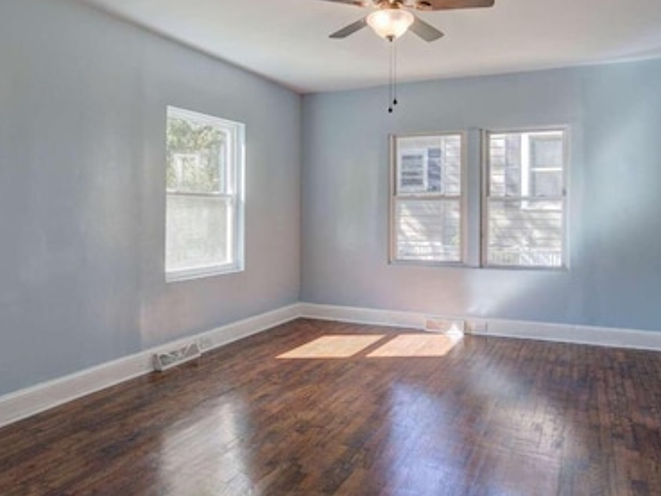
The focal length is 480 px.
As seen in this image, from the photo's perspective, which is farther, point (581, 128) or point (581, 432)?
point (581, 128)

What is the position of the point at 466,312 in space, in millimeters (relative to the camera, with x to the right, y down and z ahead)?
(1425, 656, 4872)

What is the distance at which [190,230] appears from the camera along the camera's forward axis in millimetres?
4442

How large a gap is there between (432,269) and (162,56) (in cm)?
317

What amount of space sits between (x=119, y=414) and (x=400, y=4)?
2930 mm

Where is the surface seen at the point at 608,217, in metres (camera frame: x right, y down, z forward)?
(2.57, -0.28, 4.14)

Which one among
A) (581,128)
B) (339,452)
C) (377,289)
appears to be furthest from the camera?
(377,289)

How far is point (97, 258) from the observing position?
141 inches

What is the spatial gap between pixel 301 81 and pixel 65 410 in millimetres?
3551

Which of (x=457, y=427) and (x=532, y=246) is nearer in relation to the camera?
(x=457, y=427)

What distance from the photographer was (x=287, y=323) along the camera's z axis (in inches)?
216

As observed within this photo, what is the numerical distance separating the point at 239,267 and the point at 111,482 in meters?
2.63

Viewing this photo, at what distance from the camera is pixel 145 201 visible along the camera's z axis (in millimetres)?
3905

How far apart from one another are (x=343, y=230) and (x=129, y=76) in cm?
266

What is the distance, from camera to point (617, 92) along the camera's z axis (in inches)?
158

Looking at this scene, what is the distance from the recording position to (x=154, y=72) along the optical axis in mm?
3877

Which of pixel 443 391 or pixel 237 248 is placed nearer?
pixel 443 391

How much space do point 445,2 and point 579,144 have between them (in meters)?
2.52

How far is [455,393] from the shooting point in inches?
130

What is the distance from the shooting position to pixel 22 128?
3098mm

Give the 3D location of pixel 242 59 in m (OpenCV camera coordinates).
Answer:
(-0.77, -1.72, 4.42)

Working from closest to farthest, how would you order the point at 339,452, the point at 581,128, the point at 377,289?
the point at 339,452, the point at 581,128, the point at 377,289

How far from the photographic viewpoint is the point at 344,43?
3834 mm
